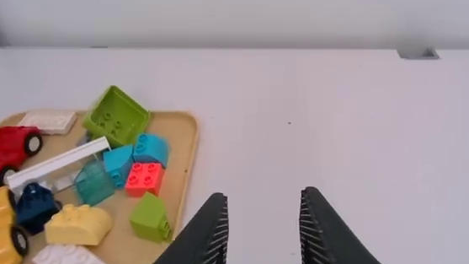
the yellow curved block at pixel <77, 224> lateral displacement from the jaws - 171 mm left
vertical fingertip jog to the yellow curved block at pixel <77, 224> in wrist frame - 171 mm down
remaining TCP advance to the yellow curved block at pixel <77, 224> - 143 mm
